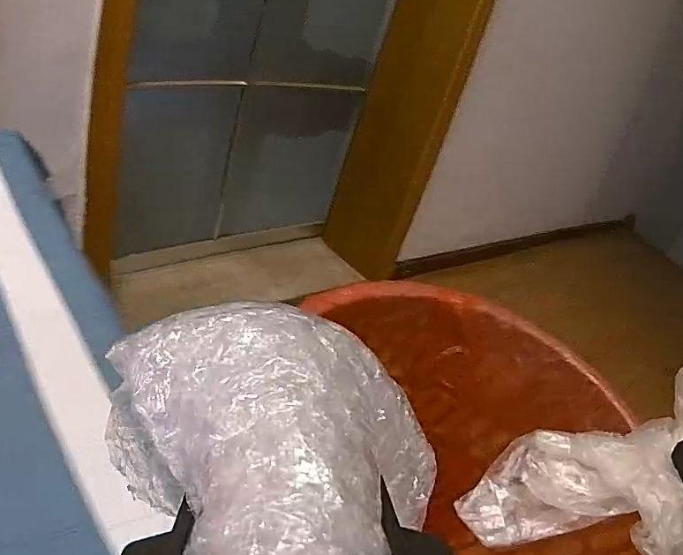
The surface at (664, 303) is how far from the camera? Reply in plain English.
I'd estimate 272.1 cm.
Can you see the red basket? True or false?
True
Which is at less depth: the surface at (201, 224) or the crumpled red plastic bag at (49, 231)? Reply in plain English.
I'd need a view that shows the crumpled red plastic bag, and this one doesn't.
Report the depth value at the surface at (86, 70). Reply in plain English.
79.4 cm.
